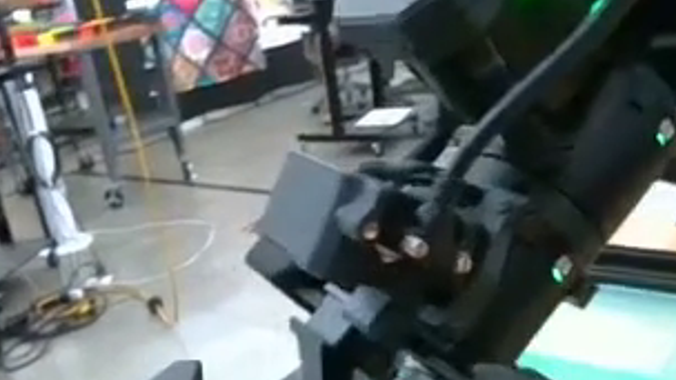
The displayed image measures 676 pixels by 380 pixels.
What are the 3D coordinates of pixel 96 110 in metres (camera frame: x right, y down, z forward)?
(-1.468, -0.482, 4.329)

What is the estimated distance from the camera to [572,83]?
24.4cm

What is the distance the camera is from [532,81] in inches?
8.56

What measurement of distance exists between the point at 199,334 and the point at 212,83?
3.914 meters

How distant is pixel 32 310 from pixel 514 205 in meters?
3.069

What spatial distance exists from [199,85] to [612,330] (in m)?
5.854

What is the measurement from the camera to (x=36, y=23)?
4.208 metres

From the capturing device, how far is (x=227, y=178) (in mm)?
4570

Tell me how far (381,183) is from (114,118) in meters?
4.972

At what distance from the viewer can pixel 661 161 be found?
0.854 ft

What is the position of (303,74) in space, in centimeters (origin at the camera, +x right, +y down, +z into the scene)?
(-32.7, -101.9, 660.7)

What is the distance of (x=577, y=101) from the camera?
0.249 m

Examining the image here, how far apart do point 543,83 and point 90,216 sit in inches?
169.86

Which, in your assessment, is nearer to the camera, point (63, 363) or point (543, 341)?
point (543, 341)

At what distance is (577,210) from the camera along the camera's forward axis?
25.0cm

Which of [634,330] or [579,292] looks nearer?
[579,292]

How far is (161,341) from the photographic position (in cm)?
262.6

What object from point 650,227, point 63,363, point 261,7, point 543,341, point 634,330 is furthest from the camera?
point 261,7

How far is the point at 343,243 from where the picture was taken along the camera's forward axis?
20.6cm

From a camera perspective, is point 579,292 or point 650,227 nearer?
point 579,292

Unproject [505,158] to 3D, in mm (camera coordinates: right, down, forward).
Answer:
(57, -10, 256)

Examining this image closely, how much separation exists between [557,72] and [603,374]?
0.403 m

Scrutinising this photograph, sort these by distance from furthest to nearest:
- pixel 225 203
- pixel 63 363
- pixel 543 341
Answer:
pixel 225 203 → pixel 63 363 → pixel 543 341
